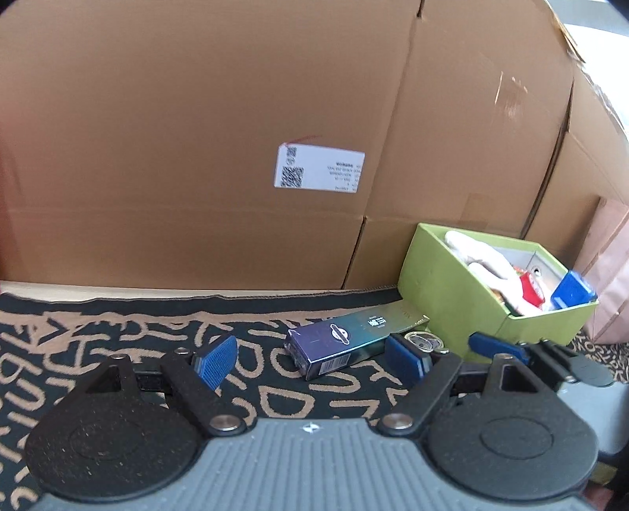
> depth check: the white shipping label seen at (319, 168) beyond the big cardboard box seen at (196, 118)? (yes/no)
Yes
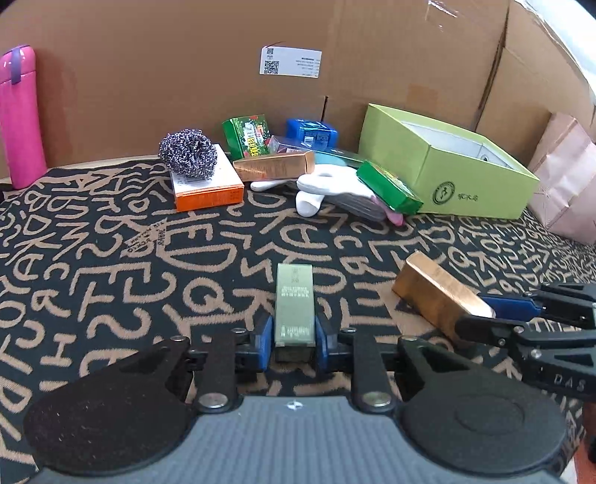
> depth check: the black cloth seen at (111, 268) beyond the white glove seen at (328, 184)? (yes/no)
No
